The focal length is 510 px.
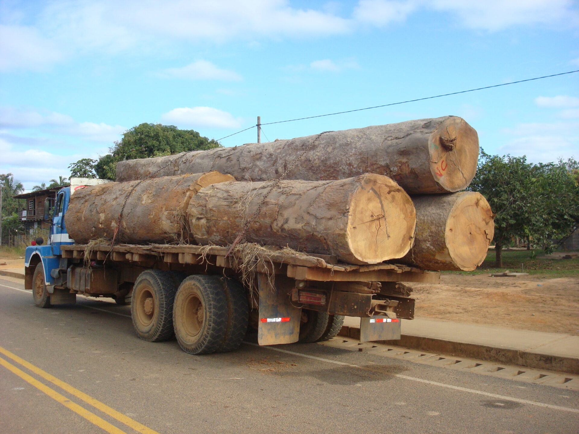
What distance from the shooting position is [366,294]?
5895 millimetres

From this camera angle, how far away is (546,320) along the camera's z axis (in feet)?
31.8

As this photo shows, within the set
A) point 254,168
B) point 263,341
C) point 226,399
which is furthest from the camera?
point 254,168

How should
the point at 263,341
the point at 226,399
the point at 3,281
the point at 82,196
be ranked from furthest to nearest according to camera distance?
the point at 3,281
the point at 82,196
the point at 263,341
the point at 226,399

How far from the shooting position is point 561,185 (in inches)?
907

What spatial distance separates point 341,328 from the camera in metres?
8.93

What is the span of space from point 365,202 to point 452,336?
373cm

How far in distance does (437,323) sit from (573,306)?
150 inches

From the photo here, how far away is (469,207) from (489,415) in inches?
100

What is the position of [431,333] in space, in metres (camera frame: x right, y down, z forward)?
(2.32, 1.90, 8.28)

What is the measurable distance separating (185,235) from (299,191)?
8.33ft

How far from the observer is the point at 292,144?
7652mm

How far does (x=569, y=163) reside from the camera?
2852 inches

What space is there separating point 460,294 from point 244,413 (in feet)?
33.4

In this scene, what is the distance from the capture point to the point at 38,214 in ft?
148

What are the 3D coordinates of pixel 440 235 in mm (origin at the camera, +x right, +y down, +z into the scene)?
(1764, 214, 5918)

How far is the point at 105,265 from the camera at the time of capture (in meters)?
10.2

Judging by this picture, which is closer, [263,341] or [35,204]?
[263,341]

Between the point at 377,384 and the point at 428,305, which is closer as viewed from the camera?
the point at 377,384

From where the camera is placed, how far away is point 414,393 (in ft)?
17.8

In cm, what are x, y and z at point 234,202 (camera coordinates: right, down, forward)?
(-74, -19, 681)

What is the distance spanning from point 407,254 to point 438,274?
0.98m

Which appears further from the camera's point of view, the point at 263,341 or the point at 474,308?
the point at 474,308
